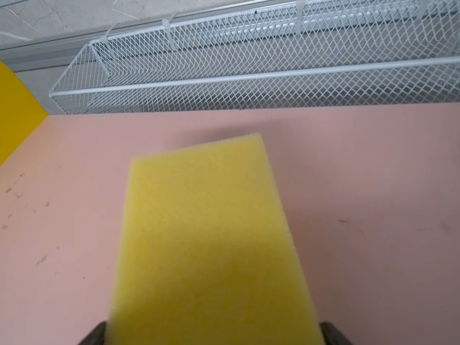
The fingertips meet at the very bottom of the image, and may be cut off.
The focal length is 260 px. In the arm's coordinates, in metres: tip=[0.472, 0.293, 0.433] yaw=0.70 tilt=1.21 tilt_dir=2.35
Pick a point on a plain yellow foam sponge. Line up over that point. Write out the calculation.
Plain yellow foam sponge: pixel (205, 207)
Where the gripper would land: (220, 333)
Gap right in the image ≈ 0.000 m
Gap up in the image ≈ 0.035 m
Image right, in the arm's axes = (cos(yaw), sin(yaw)) = (cos(0.70), sin(0.70)) = (0.765, 0.644)
Image up, in the arm's axes = (-sin(yaw), cos(yaw)) = (-0.644, 0.765)
Move = gap right * image right + gap up * image up = 0.000 * (0.765, 0.644) + 0.035 * (-0.644, 0.765) = (-0.023, 0.027) m
Goal = tip + move = (0.472, 0.293) + (-0.023, 0.027) = (0.449, 0.320) m
Distance to move = sqrt((-0.023)^2 + 0.027^2) = 0.035 m
Lined up before the move (within 0.02 m)? 0.035 >= 0.02, so no
